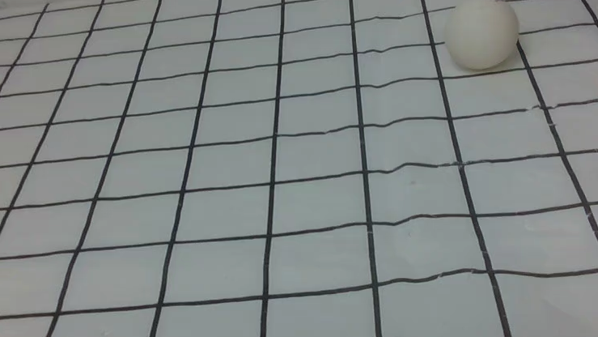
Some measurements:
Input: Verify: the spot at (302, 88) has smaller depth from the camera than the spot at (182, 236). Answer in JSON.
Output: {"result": false}
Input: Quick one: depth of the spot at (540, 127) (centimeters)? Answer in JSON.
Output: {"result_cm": 37.3}
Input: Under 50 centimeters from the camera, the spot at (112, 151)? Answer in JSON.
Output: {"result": true}
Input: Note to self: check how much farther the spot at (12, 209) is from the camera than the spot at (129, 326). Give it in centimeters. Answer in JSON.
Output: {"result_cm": 6.7}
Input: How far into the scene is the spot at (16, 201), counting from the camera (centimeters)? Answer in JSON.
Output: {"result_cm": 36.2}
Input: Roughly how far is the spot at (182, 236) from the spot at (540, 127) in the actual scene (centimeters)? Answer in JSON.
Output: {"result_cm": 18.6}
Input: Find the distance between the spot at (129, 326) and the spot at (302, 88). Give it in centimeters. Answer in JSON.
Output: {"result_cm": 19.0}
